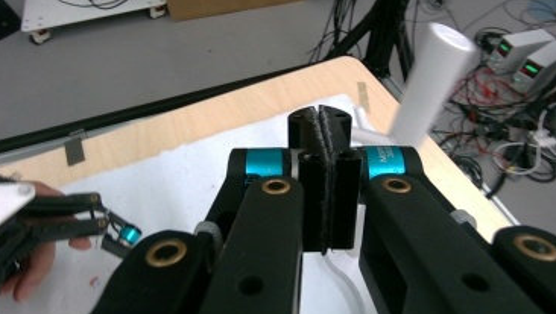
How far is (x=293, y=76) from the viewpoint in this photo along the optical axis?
526 millimetres

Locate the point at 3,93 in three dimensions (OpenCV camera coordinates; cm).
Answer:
(-118.9, -27.8, 146.3)

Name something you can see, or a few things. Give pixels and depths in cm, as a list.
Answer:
- post (430, 85): 14.6 cm

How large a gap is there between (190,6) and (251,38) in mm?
357

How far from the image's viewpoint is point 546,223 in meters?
1.04

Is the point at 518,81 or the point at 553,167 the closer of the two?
the point at 553,167

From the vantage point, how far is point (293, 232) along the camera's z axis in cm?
6.1

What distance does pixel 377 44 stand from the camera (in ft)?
4.19

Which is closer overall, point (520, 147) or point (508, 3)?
point (520, 147)

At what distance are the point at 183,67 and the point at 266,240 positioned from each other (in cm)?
159.0

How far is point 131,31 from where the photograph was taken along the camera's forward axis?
1699mm

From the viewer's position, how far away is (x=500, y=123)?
125.2 centimetres

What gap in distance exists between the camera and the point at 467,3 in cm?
184.3

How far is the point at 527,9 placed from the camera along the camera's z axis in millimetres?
1784

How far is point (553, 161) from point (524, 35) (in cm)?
58.0

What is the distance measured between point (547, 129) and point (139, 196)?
147.8cm

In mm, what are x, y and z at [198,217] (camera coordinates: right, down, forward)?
(-88, 67, 371)

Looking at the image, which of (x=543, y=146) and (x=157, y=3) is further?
(x=157, y=3)
